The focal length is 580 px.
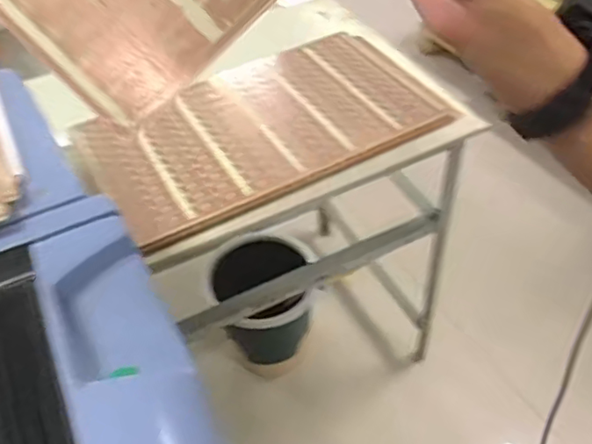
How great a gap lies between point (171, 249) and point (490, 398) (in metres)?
1.007

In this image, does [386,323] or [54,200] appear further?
[386,323]

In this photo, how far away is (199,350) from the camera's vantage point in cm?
133.9

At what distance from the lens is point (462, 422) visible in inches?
55.58

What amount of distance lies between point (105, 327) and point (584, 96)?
36.9cm

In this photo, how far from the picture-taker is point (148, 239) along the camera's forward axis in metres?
0.755

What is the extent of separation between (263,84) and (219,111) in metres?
0.093

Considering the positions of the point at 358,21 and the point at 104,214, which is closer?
the point at 104,214

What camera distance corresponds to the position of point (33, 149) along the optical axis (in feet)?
1.789

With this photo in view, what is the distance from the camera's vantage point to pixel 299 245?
135.0 cm

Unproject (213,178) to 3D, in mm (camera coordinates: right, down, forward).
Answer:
(-115, -61, 811)

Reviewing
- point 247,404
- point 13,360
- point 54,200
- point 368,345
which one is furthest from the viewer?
point 368,345

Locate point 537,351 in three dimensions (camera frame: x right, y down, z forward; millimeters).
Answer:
(590, 316, 1409)

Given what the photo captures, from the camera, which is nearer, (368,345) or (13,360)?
(13,360)

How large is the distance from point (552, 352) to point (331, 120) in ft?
2.948

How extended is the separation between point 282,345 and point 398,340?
11.98 inches

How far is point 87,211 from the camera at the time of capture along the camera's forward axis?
1.612 feet

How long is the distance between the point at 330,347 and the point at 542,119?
1.085 metres

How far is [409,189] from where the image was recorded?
1.053 meters

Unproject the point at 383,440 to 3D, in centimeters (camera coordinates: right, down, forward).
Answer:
(20.1, 50.4, 133.0)

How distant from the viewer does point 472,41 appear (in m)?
0.380

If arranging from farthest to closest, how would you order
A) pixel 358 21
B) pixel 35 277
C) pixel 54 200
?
pixel 358 21 > pixel 54 200 > pixel 35 277

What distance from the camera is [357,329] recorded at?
1.436m
